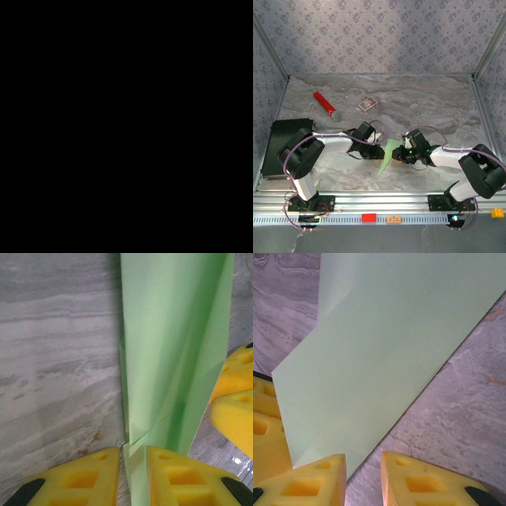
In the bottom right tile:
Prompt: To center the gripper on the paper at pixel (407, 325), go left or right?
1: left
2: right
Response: 2

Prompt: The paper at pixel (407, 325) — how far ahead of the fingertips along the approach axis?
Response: 0.4 inches.

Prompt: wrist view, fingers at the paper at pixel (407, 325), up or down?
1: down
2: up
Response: 2

